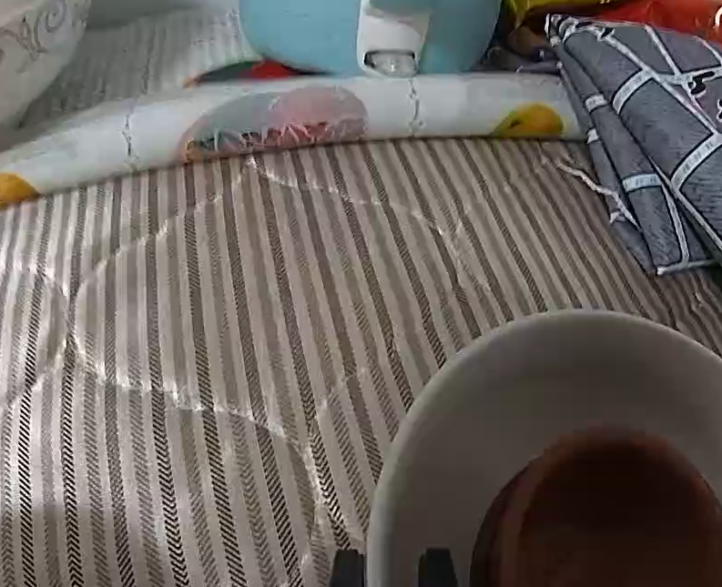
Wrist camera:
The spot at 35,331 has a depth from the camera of 179 mm.
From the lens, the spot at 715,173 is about 196 mm away.
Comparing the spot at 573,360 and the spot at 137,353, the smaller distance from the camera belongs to the spot at 573,360.
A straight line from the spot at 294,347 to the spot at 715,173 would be 182 mm long.
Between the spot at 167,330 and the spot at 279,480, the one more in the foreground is the spot at 279,480.
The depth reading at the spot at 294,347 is 185 mm.
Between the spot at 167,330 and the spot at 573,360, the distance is 130 mm.
